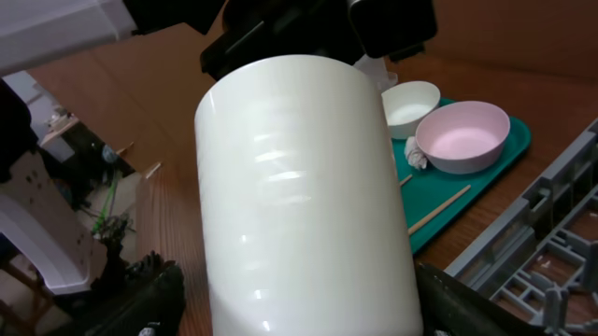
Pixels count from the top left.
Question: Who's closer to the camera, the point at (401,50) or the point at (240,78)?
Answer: The point at (240,78).

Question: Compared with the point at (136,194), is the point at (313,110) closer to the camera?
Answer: Yes.

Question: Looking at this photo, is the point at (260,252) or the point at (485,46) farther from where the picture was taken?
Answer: The point at (485,46).

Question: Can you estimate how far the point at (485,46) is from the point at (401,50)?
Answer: 487 millimetres.

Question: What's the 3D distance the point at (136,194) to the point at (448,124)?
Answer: 864 millimetres.

